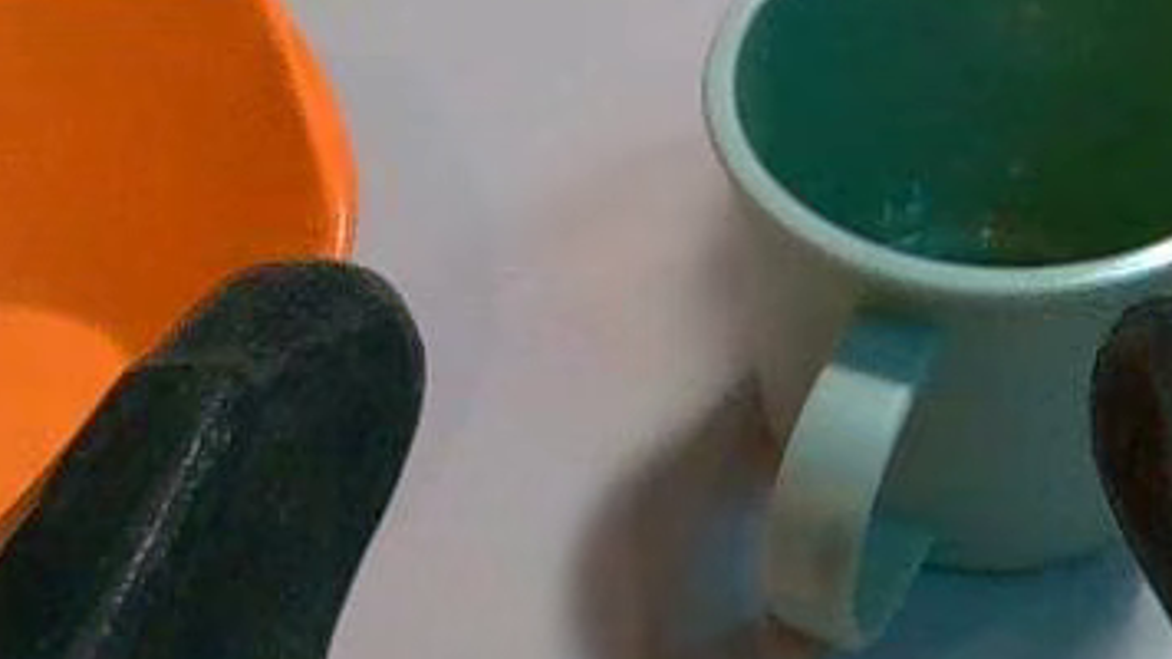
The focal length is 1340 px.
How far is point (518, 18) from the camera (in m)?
0.34
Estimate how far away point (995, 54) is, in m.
0.23
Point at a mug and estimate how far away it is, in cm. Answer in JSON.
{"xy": [1005, 113], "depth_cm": 23.9}
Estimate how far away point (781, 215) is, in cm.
18.0
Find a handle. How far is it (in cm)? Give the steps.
Location: (844, 561)
Edge pixels: (845, 647), (851, 324)
Size in pixels = √((851 − 845)² + (647 − 324)²) = 323 px
Actual size ≈ 4.6 cm
Distance = focal length × actual size ÷ size in pixels = 1340 × 4.6 ÷ 323 = 19.1 cm
